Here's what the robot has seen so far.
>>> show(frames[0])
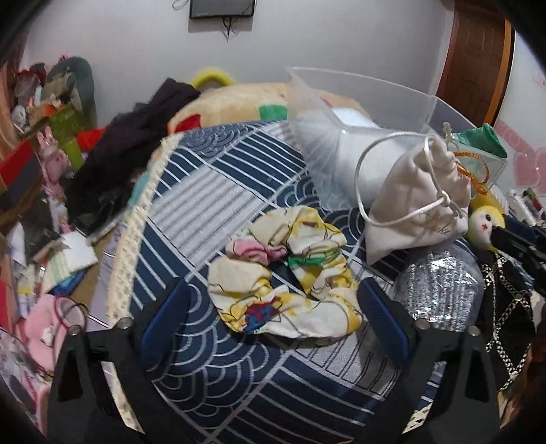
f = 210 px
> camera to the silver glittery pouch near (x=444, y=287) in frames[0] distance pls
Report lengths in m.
0.087
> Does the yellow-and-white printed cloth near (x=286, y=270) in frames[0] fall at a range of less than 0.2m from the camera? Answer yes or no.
Yes.
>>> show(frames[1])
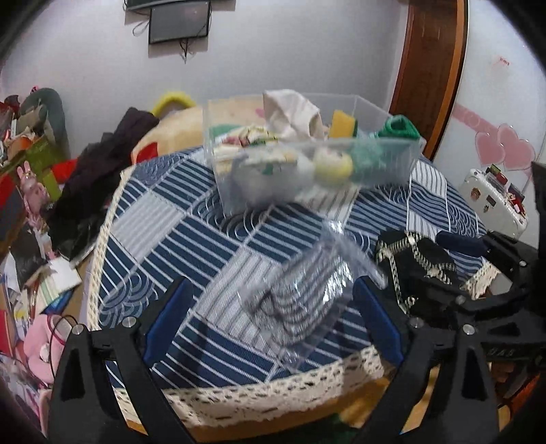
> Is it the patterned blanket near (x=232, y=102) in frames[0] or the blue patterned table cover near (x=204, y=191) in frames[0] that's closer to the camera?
blue patterned table cover
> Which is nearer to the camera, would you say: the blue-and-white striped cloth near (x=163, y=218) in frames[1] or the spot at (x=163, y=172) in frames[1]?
blue-and-white striped cloth near (x=163, y=218) in frames[1]
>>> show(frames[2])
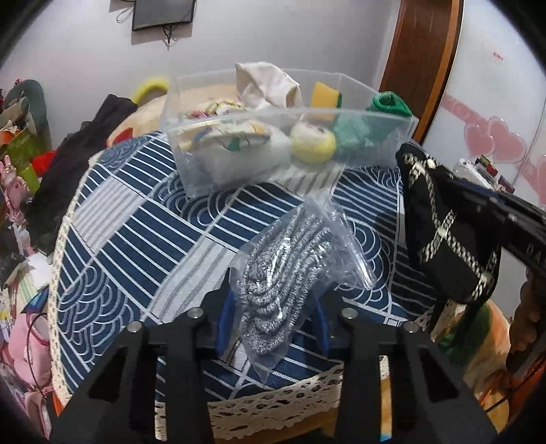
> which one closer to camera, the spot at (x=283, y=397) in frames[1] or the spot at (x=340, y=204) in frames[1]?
spot at (x=283, y=397) in frames[1]
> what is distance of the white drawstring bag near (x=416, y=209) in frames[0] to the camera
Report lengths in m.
0.095
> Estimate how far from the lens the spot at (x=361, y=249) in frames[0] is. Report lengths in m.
0.139
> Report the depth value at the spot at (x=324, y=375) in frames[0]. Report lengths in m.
0.085
